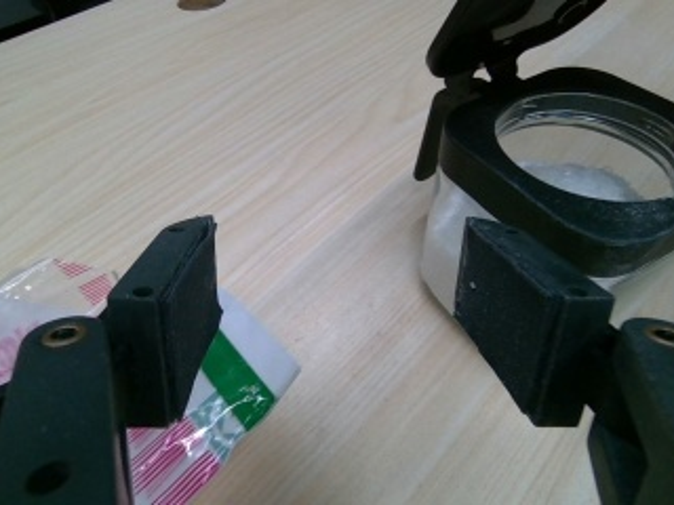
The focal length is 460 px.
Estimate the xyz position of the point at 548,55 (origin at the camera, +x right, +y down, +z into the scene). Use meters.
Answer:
(0.157, -0.147, 0.349)

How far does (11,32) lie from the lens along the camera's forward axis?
1.37m

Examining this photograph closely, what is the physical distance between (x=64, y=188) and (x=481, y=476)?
0.859ft

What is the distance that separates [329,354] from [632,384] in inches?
5.29

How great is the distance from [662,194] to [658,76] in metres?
0.23

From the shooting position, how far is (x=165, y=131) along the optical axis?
0.30 metres

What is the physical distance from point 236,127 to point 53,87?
6.57 inches

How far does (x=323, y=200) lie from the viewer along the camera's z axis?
0.821ft

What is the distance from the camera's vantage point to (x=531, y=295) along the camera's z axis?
0.08 metres

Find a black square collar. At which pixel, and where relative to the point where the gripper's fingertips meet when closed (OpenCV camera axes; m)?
[601,226], offset (0.066, -0.014, 0.009)

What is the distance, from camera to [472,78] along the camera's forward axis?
172mm

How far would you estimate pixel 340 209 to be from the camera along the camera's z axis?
24.6cm

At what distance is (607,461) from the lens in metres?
0.07

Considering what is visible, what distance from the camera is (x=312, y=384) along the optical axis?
182 millimetres

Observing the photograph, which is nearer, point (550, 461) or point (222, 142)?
point (550, 461)

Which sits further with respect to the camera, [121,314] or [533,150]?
[533,150]

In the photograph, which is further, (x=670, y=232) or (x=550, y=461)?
(x=550, y=461)

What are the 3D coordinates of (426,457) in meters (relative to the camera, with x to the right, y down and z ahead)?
(0.031, 0.073, 0.164)
